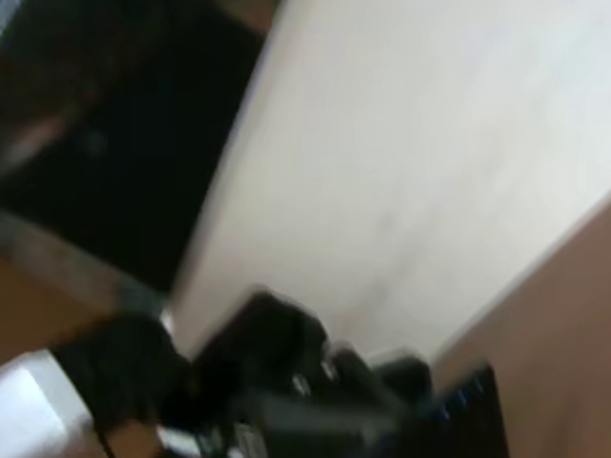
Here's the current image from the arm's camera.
Question: Which object has the greater depth, the point at [11, 203] or the point at [567, 113]?
Answer: the point at [11, 203]

Question: Estimate the distance from the camera to the point at [152, 297]. No need to be exact.
Answer: roughly 1.19 meters

Question: Pick the farther one: the point at [334, 203] or the point at [591, 52].
Answer: the point at [334, 203]

